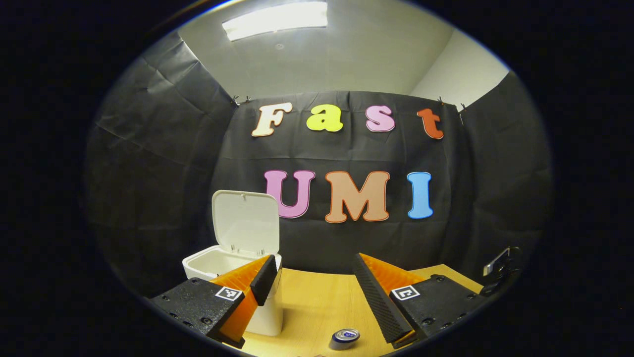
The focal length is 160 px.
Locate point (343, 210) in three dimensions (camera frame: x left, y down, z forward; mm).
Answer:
(-141, 180, 792)

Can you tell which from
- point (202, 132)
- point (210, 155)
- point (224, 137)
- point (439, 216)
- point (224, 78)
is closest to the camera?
point (439, 216)

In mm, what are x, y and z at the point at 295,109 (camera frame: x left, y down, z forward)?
(143, -549, 970)

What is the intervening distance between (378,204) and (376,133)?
45.7 cm

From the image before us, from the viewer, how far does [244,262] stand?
0.355 m

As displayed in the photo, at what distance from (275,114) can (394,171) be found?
0.871 m

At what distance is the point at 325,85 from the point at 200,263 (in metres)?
2.398

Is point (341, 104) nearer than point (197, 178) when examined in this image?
No

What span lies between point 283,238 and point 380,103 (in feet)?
3.698

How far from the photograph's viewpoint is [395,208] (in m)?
0.731

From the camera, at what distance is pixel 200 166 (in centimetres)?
75.4

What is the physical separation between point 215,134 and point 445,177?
1.450 m

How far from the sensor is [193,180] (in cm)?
69.6

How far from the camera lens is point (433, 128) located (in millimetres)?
736

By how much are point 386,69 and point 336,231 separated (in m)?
2.106

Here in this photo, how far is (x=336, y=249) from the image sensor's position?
2.504 ft

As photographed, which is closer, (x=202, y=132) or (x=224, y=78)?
(x=202, y=132)

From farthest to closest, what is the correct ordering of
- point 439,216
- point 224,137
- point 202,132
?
point 224,137 → point 202,132 → point 439,216

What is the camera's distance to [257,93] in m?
1.998

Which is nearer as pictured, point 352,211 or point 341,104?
point 352,211

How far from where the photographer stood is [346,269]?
2.399 ft

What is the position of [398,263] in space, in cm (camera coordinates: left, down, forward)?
(-44.7, 51.4, 65.7)

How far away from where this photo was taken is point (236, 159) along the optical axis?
0.941 meters
